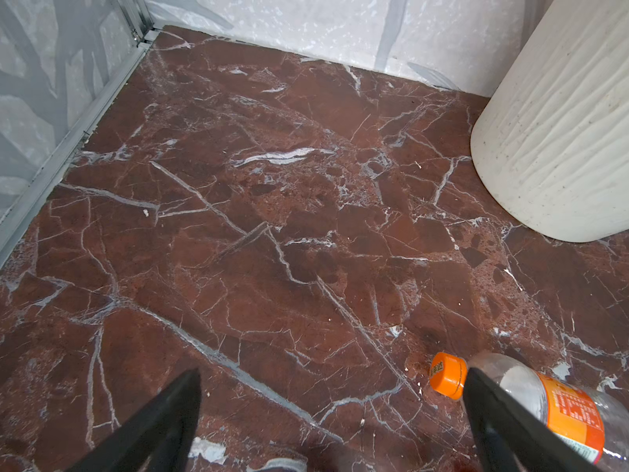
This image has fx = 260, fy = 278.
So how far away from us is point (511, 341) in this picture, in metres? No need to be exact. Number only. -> 0.26
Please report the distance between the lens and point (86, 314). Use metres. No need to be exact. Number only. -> 0.25
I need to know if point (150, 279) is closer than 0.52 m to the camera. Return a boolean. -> True
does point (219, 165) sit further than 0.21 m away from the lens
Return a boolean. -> True
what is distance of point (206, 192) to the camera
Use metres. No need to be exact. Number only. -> 0.30
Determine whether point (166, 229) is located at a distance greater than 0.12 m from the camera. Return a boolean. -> True
